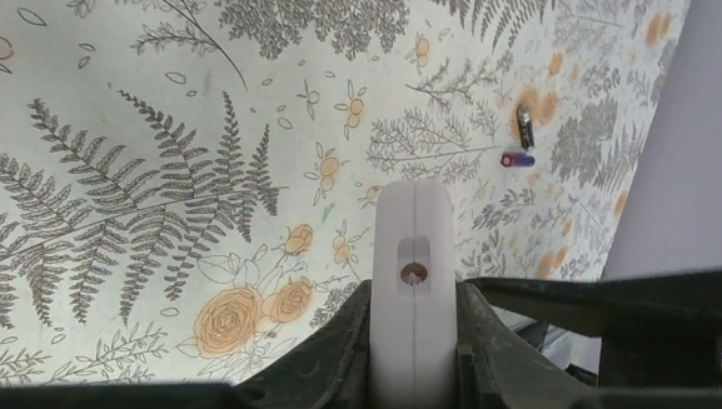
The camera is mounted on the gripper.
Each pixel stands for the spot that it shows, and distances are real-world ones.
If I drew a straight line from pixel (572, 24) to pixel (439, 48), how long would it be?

Approximately 184 millimetres.

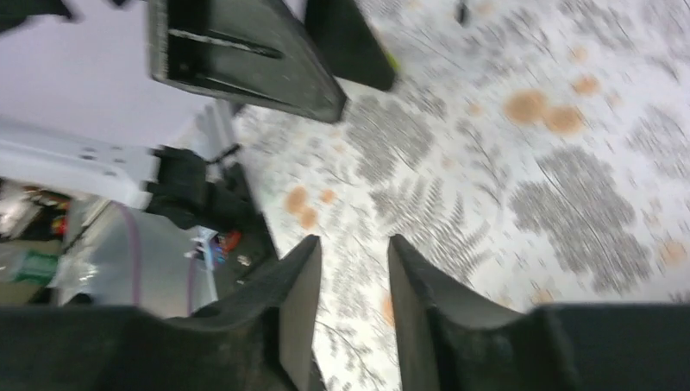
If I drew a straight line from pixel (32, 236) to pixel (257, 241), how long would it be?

Approximately 1181 millimetres.

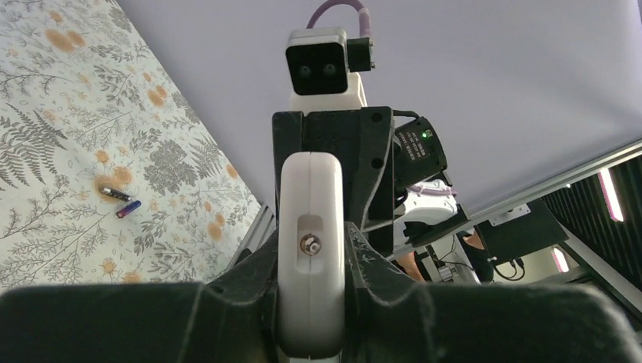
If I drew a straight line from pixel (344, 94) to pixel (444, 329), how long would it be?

Approximately 231 millimetres.

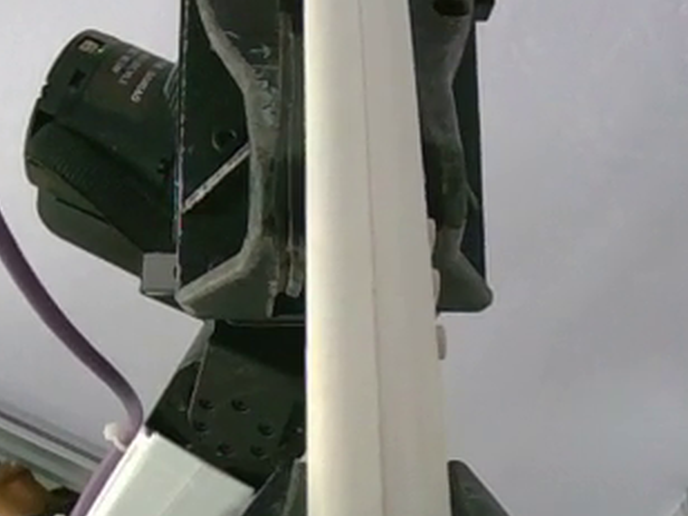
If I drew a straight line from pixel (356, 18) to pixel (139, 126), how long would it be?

Approximately 159 millimetres.

